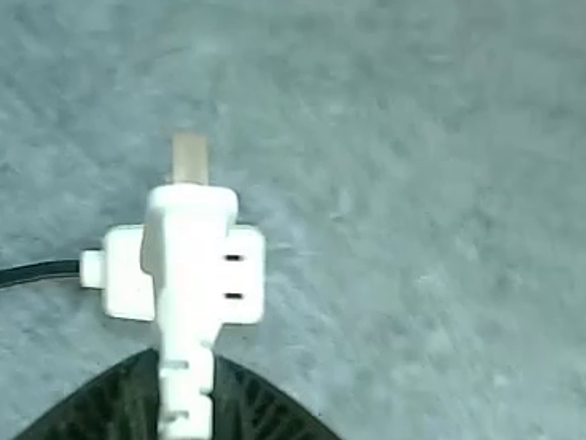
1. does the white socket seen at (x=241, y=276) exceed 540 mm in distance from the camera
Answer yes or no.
no
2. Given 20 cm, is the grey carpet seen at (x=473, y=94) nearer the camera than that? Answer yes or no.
no
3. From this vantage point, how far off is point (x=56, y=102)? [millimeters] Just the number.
224
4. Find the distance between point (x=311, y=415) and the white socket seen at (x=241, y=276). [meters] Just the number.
0.112
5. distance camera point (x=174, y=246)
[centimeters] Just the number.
12.3
